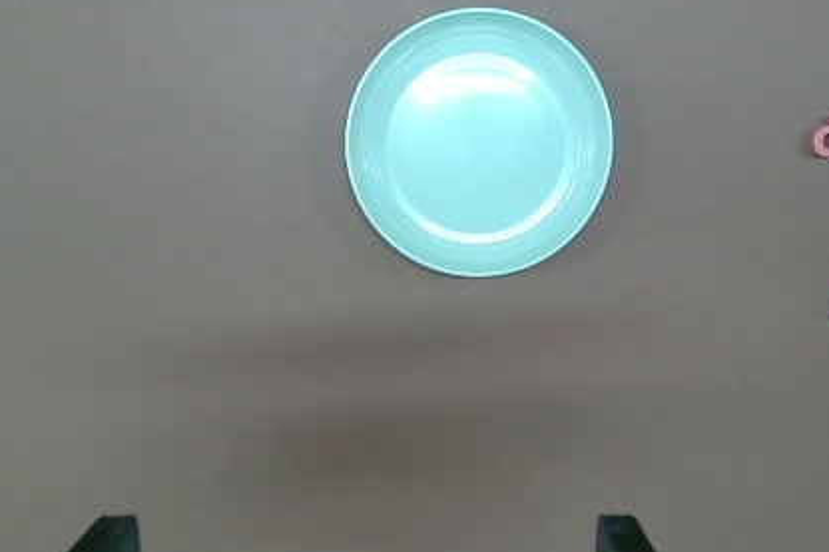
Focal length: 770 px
Prompt: Wider than 11 cm? I mean the green plate. Format: JSON
Response: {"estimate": true}

Prompt: At what distance from the camera does the green plate appear? (Unit: cm) Format: JSON
Response: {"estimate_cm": 58.8}

